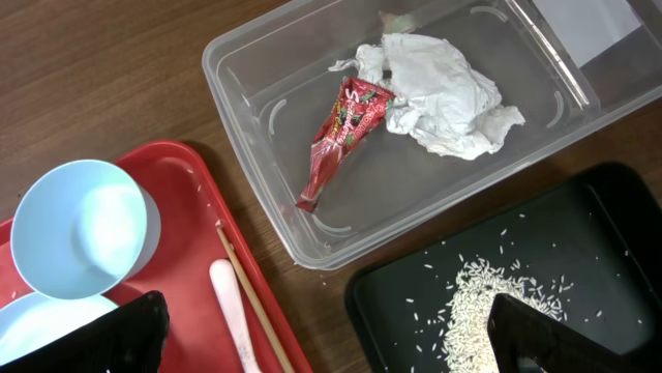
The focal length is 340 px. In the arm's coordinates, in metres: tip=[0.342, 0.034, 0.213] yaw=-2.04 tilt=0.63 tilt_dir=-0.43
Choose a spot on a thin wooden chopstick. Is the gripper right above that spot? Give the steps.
Thin wooden chopstick: at (274, 341)
Going straight down, the gripper lands at: (335, 271)
Offset right in the image ≈ -0.054 m
Offset up in the image ≈ -0.060 m
Image right, in the arm's axes = (cos(yaw), sin(yaw)) = (cos(-2.04), sin(-2.04)) = (-0.452, -0.892)
Image up, in the arm's axes = (-sin(yaw), cos(yaw)) = (0.892, -0.452)
Move = offset right × image right + offset up × image up = -0.054 × (-0.452, -0.892) + (-0.060) × (0.892, -0.452) = (-0.029, 0.075) m
Goal = tip + move = (0.342, 0.034) + (-0.029, 0.075) = (0.313, 0.109) m
Length of the move = √((-0.029)² + 0.075²) = 0.080 m
Lined up (within 0.02 m)? 0.080 ≥ 0.02, so no
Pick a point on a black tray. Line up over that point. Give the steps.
Black tray: at (592, 221)
Going straight down, the gripper lands at: (335, 271)
Offset right in the image ≈ 0.241 m
Offset up in the image ≈ 0.047 m
Image right, in the arm's axes = (cos(yaw), sin(yaw)) = (cos(-2.04), sin(-2.04)) = (-0.452, -0.892)
Image up, in the arm's axes = (-sin(yaw), cos(yaw)) = (0.892, -0.452)
Move = offset right × image right + offset up × image up = 0.241 × (-0.452, -0.892) + 0.047 × (0.892, -0.452) = (-0.067, -0.236) m
Goal = tip + move = (0.342, 0.034) + (-0.067, -0.236) = (0.275, -0.202) m
Length of the move = √((-0.067)² + (-0.236)²) = 0.245 m
Lined up before the move (within 0.02 m)? 0.245 ≥ 0.02, so no
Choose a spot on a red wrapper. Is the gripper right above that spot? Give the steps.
Red wrapper: at (364, 99)
Going straight down, the gripper lands at: (335, 271)
Offset right in the image ≈ 0.027 m
Offset up in the image ≈ 0.158 m
Image right, in the arm's axes = (cos(yaw), sin(yaw)) = (cos(-2.04), sin(-2.04)) = (-0.452, -0.892)
Image up, in the arm's axes = (-sin(yaw), cos(yaw)) = (0.892, -0.452)
Move = offset right × image right + offset up × image up = 0.027 × (-0.452, -0.892) + 0.158 × (0.892, -0.452) = (0.129, -0.096) m
Goal = tip + move = (0.342, 0.034) + (0.129, -0.096) = (0.471, -0.062) m
Length of the move = √(0.129² + (-0.096)²) = 0.161 m
Lined up (within 0.02 m)? 0.161 ≥ 0.02, so no
